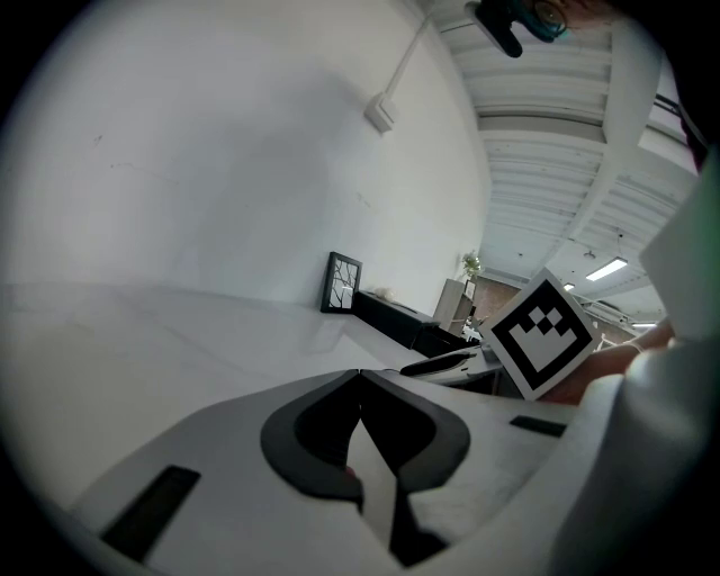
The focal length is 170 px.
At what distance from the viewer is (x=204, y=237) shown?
8.75 inches

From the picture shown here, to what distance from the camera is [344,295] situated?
45.7cm

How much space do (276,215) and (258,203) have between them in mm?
42

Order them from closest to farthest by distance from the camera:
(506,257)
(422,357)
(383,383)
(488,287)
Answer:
(383,383) < (422,357) < (506,257) < (488,287)

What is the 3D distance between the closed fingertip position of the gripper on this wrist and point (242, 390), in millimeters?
117

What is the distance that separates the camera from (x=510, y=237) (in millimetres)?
2449

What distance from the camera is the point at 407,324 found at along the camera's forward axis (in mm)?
368

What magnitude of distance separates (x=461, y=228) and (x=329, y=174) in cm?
108.6

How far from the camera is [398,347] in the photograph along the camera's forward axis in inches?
14.02

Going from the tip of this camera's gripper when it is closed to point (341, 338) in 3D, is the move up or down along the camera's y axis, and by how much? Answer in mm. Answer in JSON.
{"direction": "down", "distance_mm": 39}

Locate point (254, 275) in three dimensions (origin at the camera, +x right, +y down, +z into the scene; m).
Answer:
(-0.202, -0.026, 0.304)

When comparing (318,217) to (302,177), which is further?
(318,217)

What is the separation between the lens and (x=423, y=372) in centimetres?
19.8

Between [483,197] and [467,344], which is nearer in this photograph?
[467,344]

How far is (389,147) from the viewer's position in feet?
1.419

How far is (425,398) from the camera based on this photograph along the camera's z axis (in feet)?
0.205

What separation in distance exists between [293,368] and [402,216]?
57.1 centimetres

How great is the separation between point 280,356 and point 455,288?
3.761 feet

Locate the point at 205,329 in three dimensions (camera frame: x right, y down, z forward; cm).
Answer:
(-19.2, 5.1, 16.9)

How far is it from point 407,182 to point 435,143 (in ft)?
1.065

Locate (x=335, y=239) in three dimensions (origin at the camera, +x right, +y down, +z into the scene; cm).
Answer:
(-5.6, -12.4, 41.5)

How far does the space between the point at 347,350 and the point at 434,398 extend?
0.724ft

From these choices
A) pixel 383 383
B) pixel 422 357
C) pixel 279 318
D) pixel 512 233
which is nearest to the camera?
pixel 383 383

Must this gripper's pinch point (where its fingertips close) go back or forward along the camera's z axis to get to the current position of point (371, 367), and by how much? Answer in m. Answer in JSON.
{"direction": "forward", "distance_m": 0.132}

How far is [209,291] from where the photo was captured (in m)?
0.250

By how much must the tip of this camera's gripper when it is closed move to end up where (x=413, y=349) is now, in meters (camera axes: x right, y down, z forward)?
(0.117, 0.085, 0.255)

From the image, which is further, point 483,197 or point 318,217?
point 483,197
